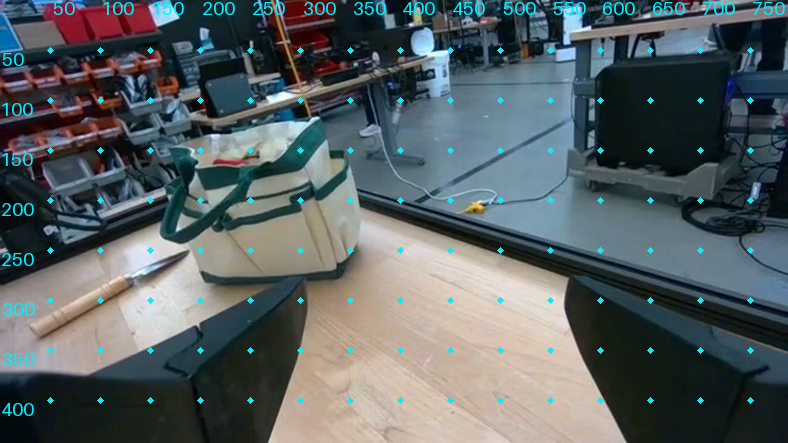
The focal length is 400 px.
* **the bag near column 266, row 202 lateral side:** left
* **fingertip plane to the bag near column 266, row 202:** 24 centimetres
